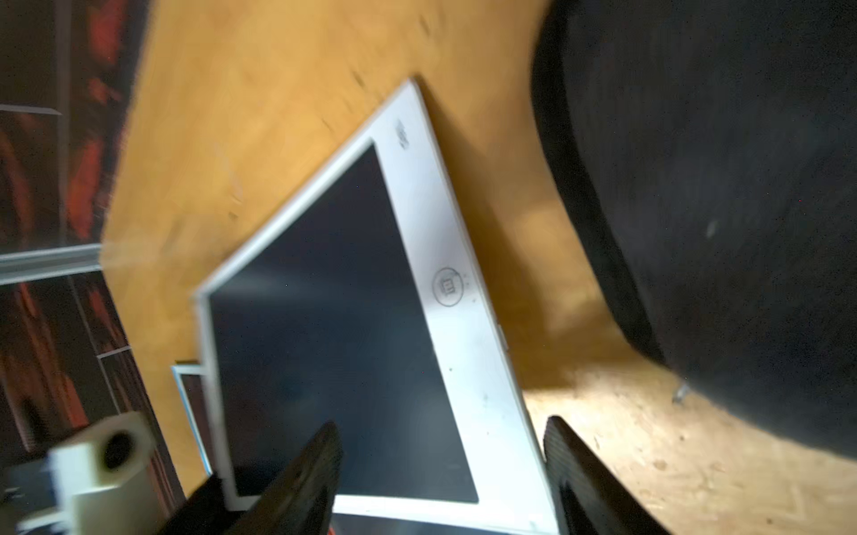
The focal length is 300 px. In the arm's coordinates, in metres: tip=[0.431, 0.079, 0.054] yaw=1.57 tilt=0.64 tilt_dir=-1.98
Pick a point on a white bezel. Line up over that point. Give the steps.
White bezel: at (463, 347)
Spot straight below the gripper: (465, 396)
Gap right in the image ≈ -0.003 m
Gap up in the image ≈ 0.017 m
Image right, in the arm's axes = (cos(yaw), sin(yaw)) = (cos(1.57), sin(1.57)) = (0.001, 1.000)
Image up, in the arm's axes = (-sin(yaw), cos(yaw)) = (-1.000, 0.001)
Move = gap right × image right + gap up × image up = -0.003 × (0.001, 1.000) + 0.017 × (-1.000, 0.001) = (-0.017, -0.003) m
Goal = tip + move = (0.431, 0.079) + (-0.017, -0.003) = (0.414, 0.076) m
Distance to move = √((-0.017)² + (-0.003)²) = 0.017 m
Lined up to begin with (within 0.02 m)? 0.017 < 0.02, so yes
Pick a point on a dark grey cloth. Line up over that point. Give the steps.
Dark grey cloth: at (719, 207)
Spot straight below the gripper: (465, 396)
Gap right in the image ≈ 0.061 m
Gap up in the image ≈ 0.068 m
Image right, in the arm's axes = (cos(yaw), sin(yaw)) = (cos(1.57), sin(1.57)) = (0.001, 1.000)
Image up, in the arm's axes = (-sin(yaw), cos(yaw)) = (-1.000, 0.001)
Move = gap right × image right + gap up × image up = 0.061 × (0.001, 1.000) + 0.068 × (-1.000, 0.001) = (-0.068, 0.061) m
Goal = tip + move = (0.431, 0.079) + (-0.068, 0.061) = (0.363, 0.140) m
Distance to move = √((-0.068)² + 0.061²) = 0.091 m
Lined up to begin with (within 0.02 m)? 0.091 ≥ 0.02, so no
